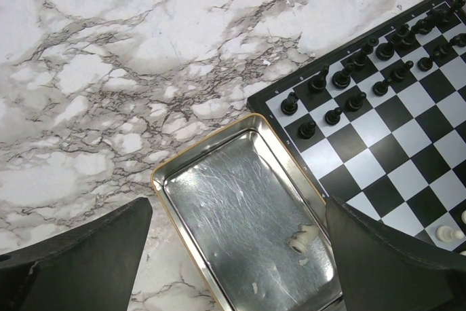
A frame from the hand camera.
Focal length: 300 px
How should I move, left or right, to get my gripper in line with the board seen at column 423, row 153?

right

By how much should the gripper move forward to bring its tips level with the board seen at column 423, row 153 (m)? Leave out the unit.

0.122

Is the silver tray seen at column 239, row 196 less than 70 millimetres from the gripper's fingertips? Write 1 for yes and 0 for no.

0

